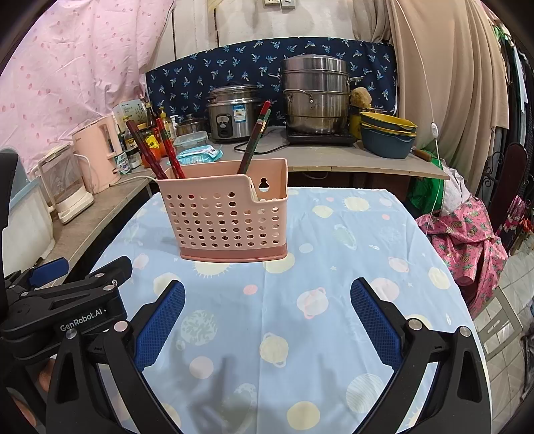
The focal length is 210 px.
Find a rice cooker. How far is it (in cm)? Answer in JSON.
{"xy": [232, 112], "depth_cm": 75.4}
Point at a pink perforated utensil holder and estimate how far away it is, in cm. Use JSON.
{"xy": [227, 214], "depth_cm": 27.8}
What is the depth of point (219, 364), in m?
0.193
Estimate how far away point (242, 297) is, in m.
0.267
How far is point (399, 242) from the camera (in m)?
0.331
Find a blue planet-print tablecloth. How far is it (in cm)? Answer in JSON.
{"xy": [334, 267], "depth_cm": 30.1}
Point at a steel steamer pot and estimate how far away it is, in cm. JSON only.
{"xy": [317, 97], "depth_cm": 62.4}
